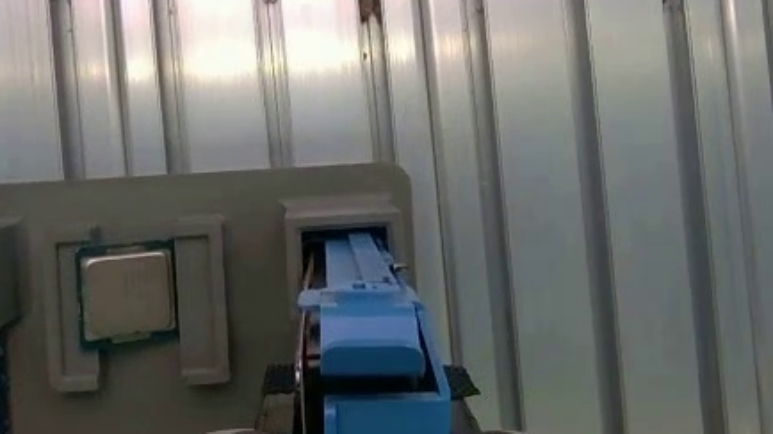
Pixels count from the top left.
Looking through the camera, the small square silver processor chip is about ten inches away.
